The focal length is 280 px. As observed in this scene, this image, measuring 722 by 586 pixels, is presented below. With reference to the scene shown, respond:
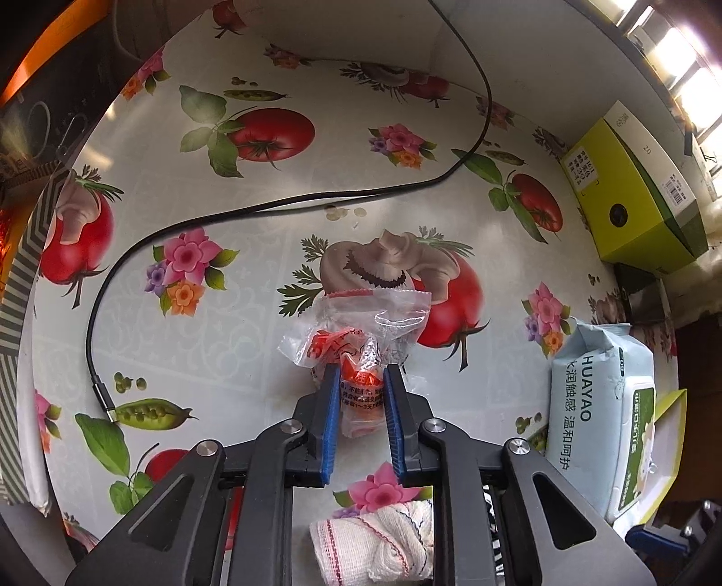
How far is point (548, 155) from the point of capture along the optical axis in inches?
9.99

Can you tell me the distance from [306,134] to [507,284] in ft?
0.607

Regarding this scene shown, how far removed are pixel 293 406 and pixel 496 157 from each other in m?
0.270

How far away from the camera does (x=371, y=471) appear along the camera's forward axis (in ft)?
0.413

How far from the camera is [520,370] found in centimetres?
15.7

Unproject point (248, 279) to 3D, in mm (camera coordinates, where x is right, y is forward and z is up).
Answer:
(-61, 143, 13)

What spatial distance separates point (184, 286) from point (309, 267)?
2.92 inches

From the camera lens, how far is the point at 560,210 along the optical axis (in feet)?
0.723

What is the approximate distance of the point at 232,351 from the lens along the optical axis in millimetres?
131

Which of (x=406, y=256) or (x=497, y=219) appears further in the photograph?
(x=497, y=219)

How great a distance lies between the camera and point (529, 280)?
0.181 meters

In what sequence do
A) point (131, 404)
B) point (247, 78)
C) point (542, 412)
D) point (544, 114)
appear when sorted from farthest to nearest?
point (544, 114)
point (247, 78)
point (542, 412)
point (131, 404)

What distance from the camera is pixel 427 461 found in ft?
0.224

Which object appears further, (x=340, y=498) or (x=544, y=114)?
(x=544, y=114)

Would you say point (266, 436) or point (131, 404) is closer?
point (266, 436)

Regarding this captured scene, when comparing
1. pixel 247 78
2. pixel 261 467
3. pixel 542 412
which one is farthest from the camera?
pixel 247 78

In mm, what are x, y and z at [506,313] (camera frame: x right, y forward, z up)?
(98, 167, -7)

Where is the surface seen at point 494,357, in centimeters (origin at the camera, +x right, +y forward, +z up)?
(8.4, 15.6, -3.4)

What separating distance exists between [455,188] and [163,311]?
0.711 ft

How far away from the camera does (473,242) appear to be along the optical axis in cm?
17.9

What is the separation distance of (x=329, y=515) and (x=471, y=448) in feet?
0.321

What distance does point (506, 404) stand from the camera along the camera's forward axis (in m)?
0.149

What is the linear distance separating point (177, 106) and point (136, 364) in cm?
19.1
